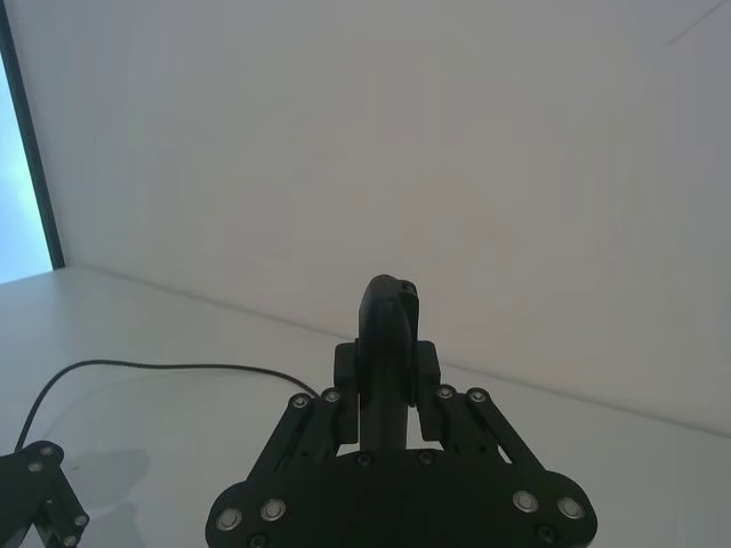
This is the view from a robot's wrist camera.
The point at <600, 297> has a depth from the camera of 45.6 cm.
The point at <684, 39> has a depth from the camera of 36.2 cm.
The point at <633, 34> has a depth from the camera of 37.5 cm.
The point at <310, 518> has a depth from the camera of 9.5 cm.
